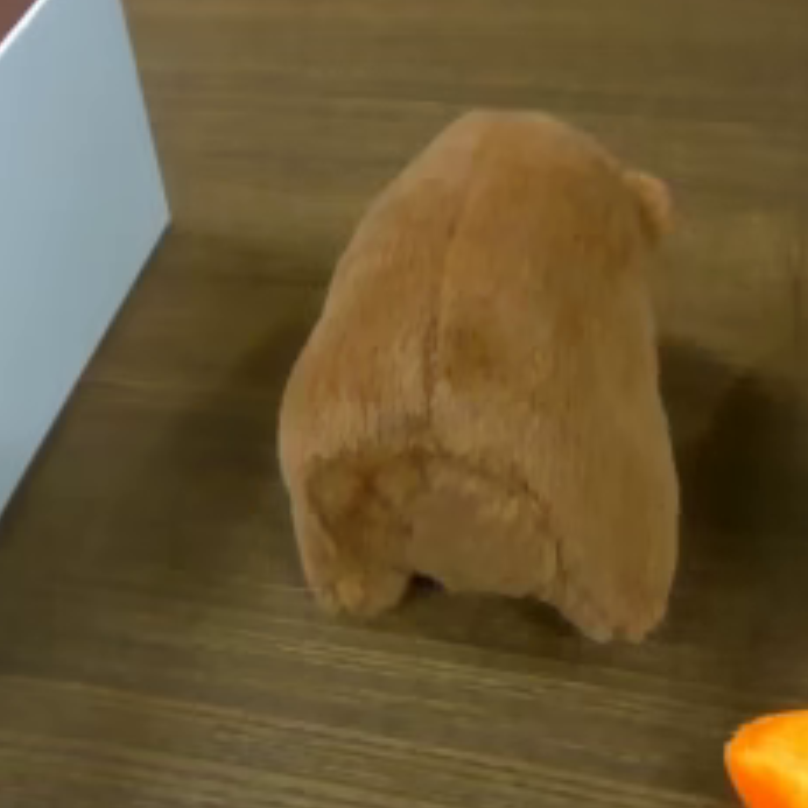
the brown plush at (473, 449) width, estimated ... 7 cm
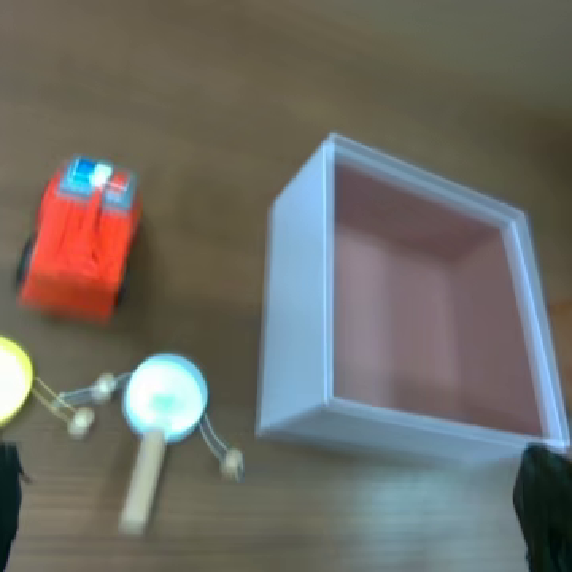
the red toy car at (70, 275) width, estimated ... 5 cm
